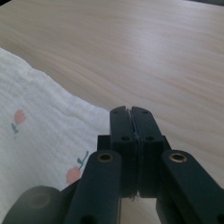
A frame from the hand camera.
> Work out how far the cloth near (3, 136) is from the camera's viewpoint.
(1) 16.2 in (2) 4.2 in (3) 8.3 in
3
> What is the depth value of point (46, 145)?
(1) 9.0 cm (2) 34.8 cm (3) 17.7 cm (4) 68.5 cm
3
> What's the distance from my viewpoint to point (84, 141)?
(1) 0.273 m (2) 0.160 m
2
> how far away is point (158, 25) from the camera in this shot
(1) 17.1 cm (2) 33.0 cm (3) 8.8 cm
2
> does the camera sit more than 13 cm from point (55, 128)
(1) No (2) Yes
2
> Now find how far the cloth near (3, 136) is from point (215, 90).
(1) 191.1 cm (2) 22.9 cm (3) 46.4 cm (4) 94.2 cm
2
